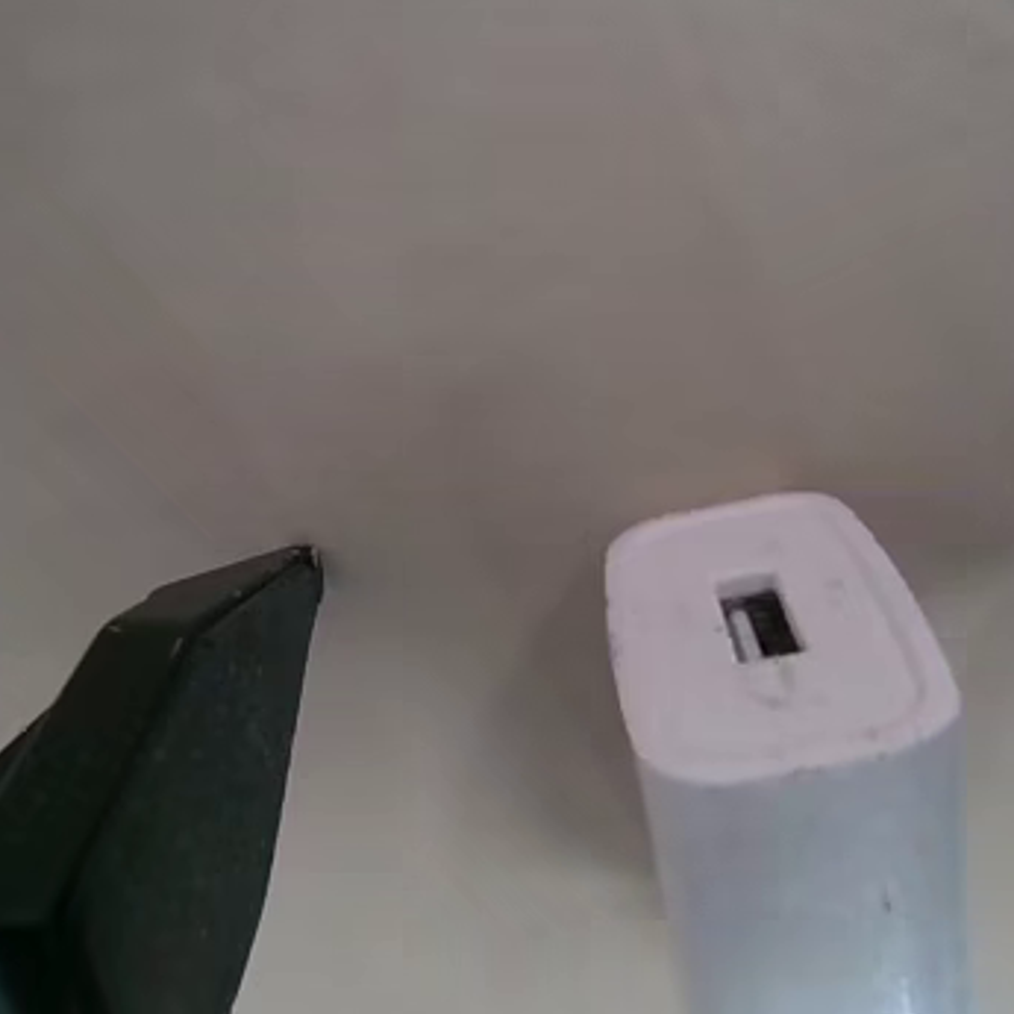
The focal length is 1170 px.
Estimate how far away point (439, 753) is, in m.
0.112
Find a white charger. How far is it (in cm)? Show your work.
Location: (780, 736)
Endpoints: (662, 878), (963, 823)
Size in the image = √((963 − 662)² + (878 − 823)²) = 306 px
Actual size ≈ 2.2 cm
Depth = focal length × actual size ÷ size in the image = 1170 × 2.2 ÷ 306 = 8.4 cm
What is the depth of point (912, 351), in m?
0.095
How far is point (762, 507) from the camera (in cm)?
9.7
